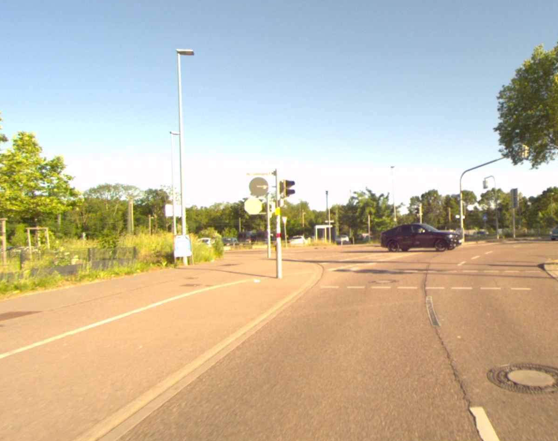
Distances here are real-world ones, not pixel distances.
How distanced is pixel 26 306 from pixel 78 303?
2.95 feet

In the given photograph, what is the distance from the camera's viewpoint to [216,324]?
8.15m

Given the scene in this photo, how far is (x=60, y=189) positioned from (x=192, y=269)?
412 inches

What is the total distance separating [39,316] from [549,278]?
1195cm

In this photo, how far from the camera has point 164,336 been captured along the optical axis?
7.39m

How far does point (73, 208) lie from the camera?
25.6 m

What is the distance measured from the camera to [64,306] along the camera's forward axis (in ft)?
33.7

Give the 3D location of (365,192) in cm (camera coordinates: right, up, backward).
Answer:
(1118, 350, -5257)

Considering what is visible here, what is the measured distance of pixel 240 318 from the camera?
8.50 meters

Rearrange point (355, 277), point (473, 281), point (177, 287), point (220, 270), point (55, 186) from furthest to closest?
point (55, 186)
point (220, 270)
point (355, 277)
point (177, 287)
point (473, 281)

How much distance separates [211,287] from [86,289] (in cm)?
310

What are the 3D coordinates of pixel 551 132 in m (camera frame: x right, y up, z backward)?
(28.10, 9.33, -38.56)

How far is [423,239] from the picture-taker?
2345 cm

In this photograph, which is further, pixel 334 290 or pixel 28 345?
pixel 334 290

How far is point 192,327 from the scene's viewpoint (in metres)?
7.91

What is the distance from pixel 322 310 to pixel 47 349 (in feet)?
14.4

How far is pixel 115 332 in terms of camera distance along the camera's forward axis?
781 centimetres

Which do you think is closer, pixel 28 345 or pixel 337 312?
pixel 28 345

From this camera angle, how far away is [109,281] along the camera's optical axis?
14391 mm

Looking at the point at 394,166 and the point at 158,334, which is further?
the point at 394,166

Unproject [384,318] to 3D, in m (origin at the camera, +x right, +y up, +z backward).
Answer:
(1.96, -1.79, -7.52)

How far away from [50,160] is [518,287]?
22.8 m

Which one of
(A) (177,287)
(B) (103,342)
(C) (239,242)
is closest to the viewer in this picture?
(B) (103,342)
